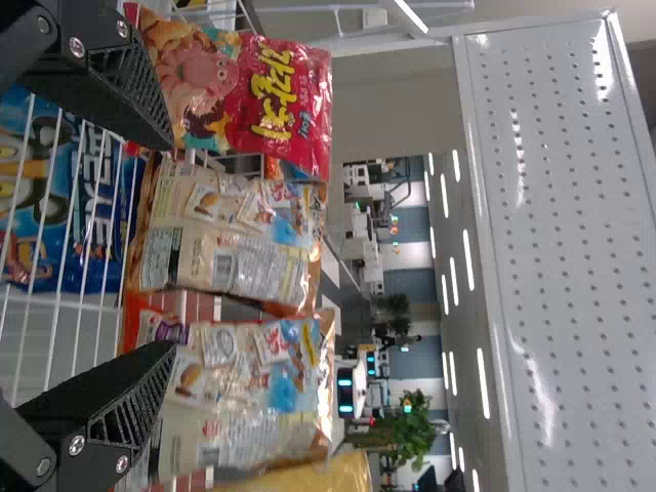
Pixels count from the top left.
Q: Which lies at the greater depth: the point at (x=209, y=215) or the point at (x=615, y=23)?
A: The point at (x=615, y=23)
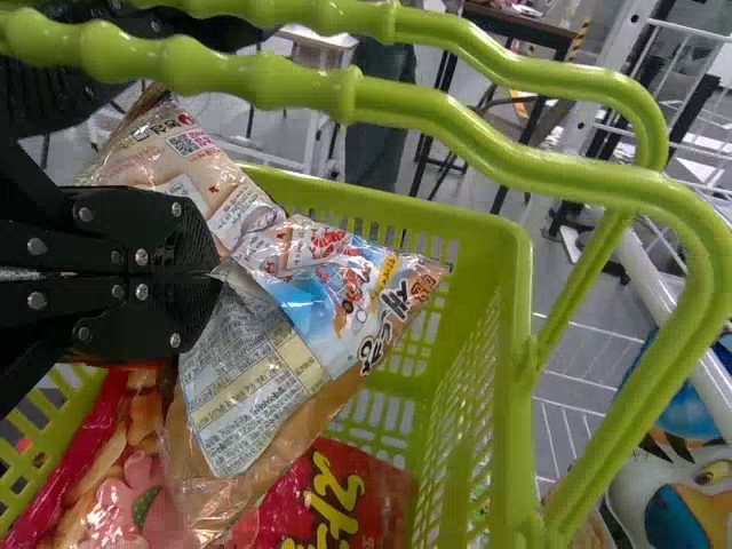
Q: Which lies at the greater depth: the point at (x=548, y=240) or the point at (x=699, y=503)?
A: The point at (x=548, y=240)
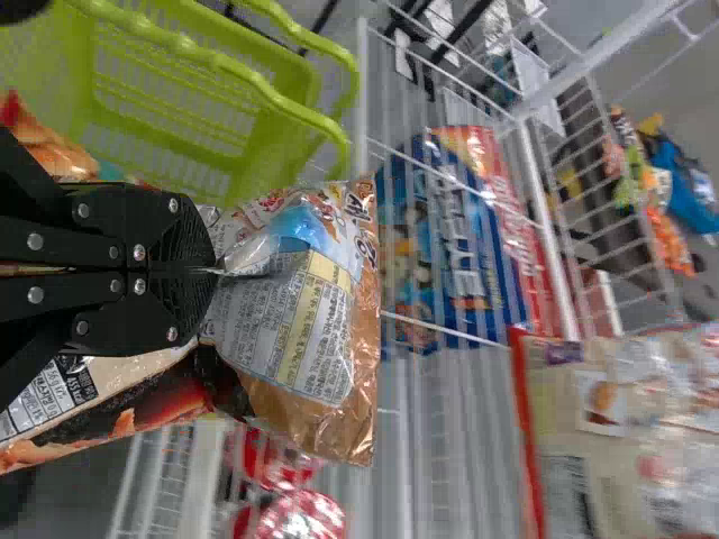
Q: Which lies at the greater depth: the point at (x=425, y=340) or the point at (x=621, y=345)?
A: The point at (x=425, y=340)
